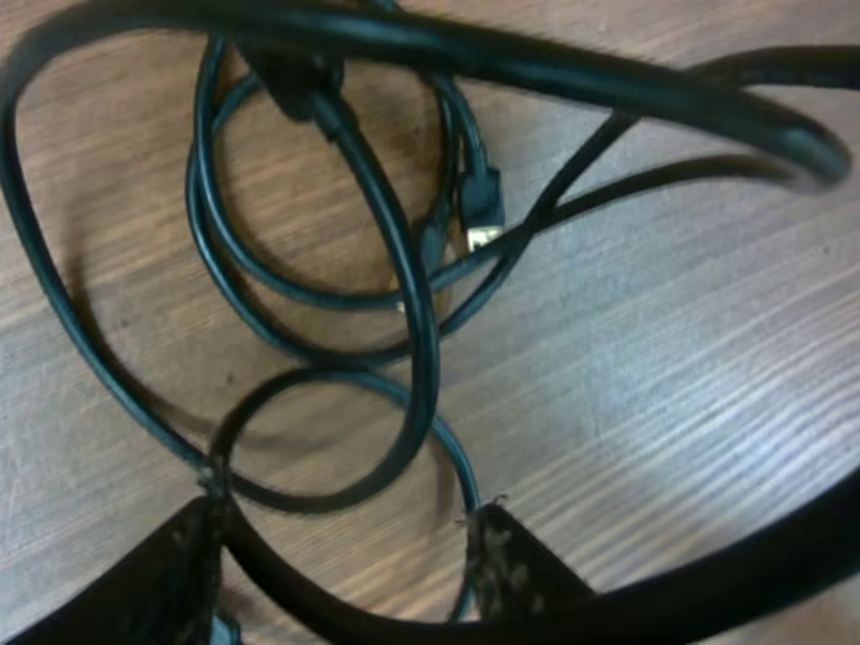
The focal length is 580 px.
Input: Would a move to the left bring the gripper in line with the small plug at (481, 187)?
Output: no
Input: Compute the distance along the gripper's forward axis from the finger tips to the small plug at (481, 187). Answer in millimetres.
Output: 130
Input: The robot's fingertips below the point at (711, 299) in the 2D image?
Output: yes
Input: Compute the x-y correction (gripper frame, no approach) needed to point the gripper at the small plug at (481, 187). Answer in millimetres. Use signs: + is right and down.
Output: [44, -27]
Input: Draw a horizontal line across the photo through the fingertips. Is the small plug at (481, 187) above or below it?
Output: above
